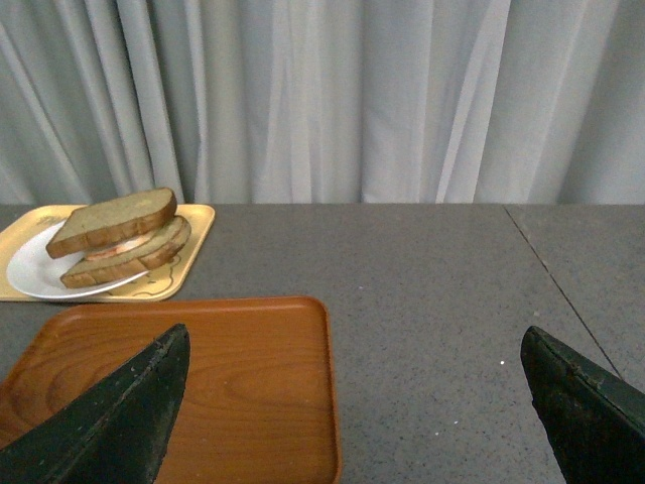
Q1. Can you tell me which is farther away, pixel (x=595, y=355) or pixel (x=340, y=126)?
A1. It's pixel (x=340, y=126).

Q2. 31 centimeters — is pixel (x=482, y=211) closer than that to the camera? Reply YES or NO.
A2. NO

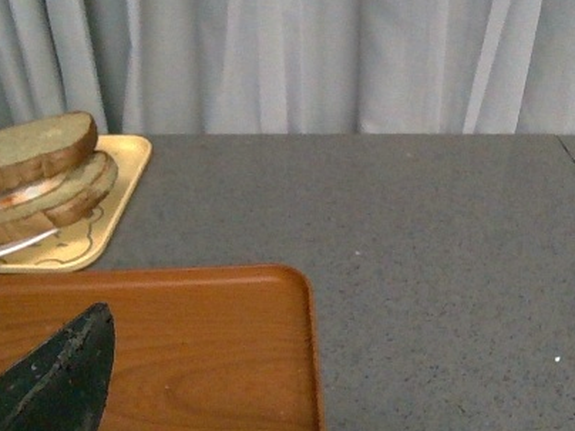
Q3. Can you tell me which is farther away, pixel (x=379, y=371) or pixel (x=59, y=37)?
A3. It's pixel (x=59, y=37).

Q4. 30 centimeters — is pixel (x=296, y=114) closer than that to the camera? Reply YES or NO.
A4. NO

